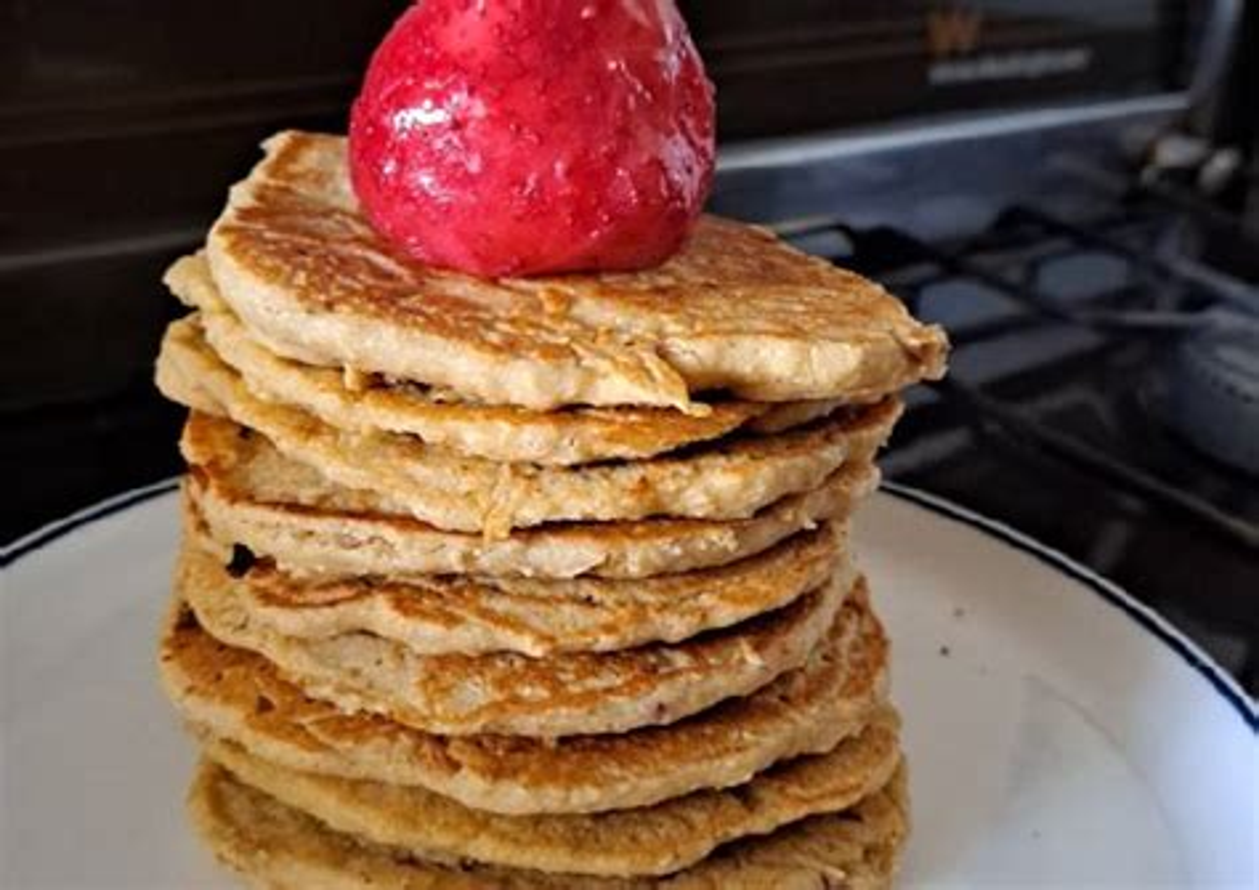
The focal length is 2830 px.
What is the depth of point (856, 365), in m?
0.42
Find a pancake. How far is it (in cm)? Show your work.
Pixel: (559, 317)
Edge pixels: (208, 253), (941, 359)
Size in pixels = sqrt((941 - 208)^2 + (359 - 253)^2) = 741 px
True size: about 11.0 cm
Depth = focal length * true size / size in pixels = 2830 * 11.0 / 741 = 42.0 cm
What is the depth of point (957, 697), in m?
0.51
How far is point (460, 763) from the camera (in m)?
0.42
